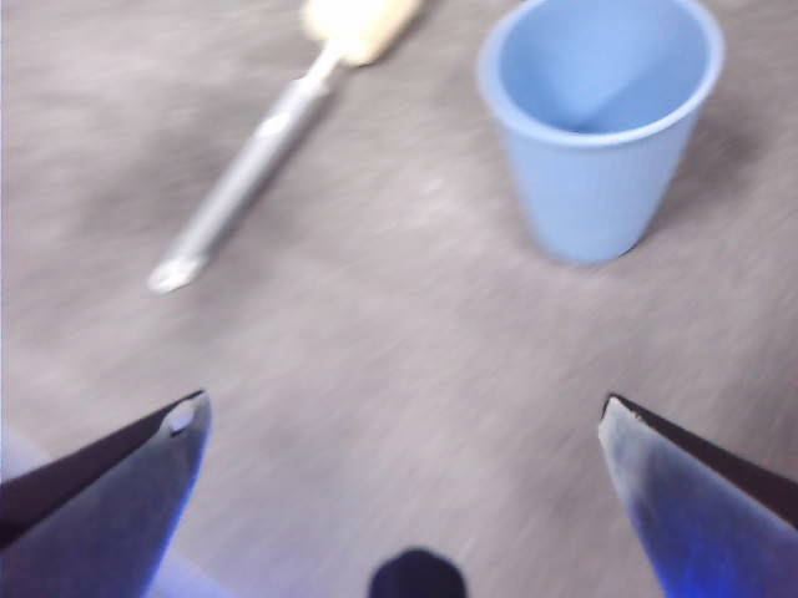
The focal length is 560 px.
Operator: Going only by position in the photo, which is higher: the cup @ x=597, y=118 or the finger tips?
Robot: the cup @ x=597, y=118
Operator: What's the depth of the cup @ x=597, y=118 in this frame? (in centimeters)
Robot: ~26.3 centimeters
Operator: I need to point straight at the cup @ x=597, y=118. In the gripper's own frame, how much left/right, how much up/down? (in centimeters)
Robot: 8.9 centimeters right and 5.5 centimeters up
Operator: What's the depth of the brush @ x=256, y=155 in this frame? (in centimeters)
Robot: ~37.2 centimeters
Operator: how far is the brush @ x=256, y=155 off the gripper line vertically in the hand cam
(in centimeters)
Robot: 2.6 centimeters up
